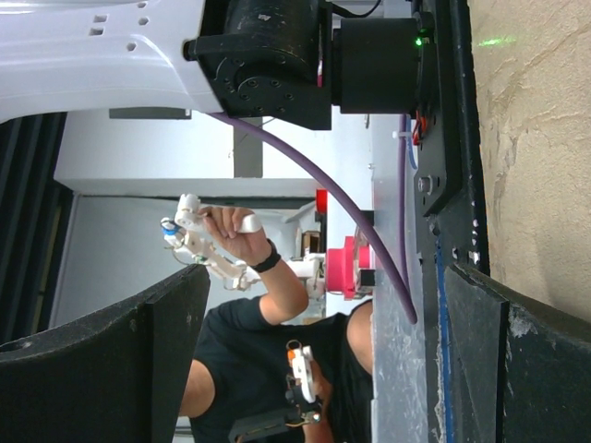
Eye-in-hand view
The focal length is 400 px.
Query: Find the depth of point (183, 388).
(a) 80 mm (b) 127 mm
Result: (b) 127 mm
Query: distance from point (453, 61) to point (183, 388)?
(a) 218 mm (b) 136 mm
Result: (a) 218 mm
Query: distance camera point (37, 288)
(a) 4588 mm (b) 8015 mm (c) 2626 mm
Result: (c) 2626 mm
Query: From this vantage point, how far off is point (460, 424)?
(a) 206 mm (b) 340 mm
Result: (a) 206 mm
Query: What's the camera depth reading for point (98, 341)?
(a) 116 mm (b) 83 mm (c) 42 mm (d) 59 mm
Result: (b) 83 mm
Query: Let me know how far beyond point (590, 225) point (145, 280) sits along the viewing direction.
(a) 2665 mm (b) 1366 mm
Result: (a) 2665 mm
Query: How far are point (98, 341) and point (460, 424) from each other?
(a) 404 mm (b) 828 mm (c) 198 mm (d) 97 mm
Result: (c) 198 mm
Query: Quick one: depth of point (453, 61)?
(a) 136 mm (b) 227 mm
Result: (b) 227 mm
